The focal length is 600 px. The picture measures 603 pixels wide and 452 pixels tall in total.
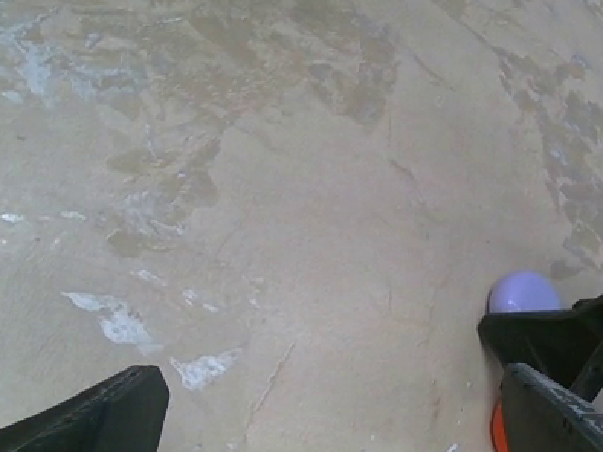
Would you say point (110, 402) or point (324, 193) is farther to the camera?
point (324, 193)

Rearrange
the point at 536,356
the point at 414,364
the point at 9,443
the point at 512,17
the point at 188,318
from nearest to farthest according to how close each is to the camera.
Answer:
the point at 9,443
the point at 188,318
the point at 536,356
the point at 414,364
the point at 512,17

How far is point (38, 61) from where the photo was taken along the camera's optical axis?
272 millimetres

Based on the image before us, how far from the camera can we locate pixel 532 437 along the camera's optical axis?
11.5cm

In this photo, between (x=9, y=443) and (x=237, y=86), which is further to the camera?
(x=237, y=86)

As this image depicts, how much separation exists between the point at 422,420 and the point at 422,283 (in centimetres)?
7.4

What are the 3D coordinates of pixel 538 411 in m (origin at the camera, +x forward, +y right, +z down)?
(0.112, 0.047, 0.037)

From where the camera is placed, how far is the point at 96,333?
9.52 inches

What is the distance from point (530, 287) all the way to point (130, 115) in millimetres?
232

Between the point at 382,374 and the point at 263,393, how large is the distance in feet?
0.211

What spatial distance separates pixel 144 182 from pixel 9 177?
52mm

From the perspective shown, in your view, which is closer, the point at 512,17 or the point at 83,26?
the point at 83,26

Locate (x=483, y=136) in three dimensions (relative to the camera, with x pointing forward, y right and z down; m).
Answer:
(0.383, 0.119, -0.058)

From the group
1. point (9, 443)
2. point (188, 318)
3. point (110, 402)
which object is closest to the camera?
point (9, 443)

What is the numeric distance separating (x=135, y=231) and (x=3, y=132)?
0.208ft

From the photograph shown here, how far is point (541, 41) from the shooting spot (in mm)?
449

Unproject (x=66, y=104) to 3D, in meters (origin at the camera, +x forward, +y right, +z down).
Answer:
(0.270, -0.100, -0.051)

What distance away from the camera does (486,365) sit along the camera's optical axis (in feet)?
1.053

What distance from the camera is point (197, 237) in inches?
10.80

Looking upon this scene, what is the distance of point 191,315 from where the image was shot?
0.854ft

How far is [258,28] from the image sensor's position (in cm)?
33.2

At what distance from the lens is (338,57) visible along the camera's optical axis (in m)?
0.350
